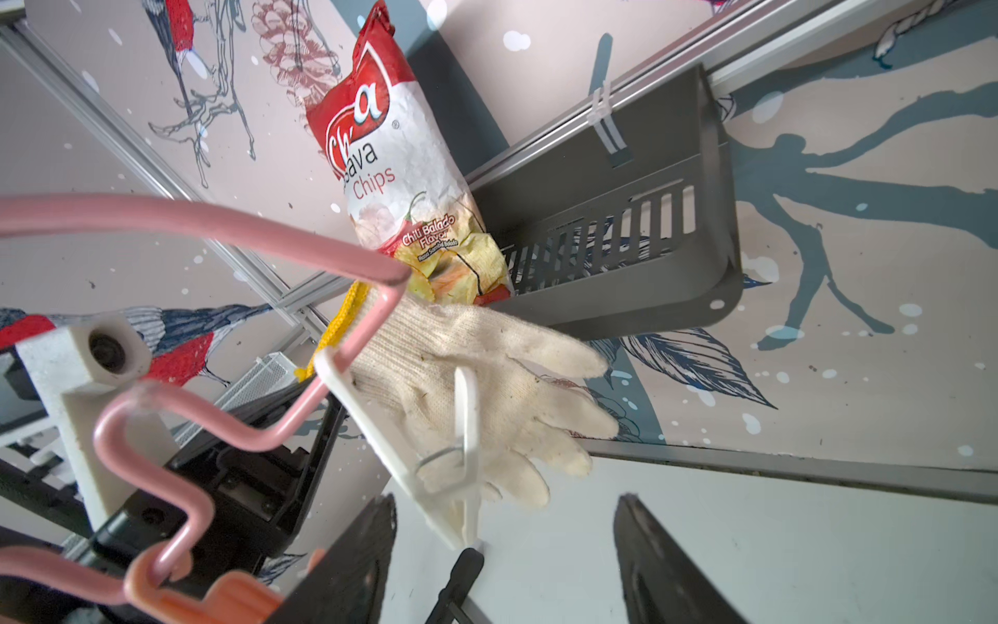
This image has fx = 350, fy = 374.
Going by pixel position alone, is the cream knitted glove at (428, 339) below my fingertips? no
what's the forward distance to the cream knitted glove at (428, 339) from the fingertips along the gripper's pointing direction approximately 105 mm
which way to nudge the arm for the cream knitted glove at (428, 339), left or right left
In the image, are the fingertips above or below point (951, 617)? above
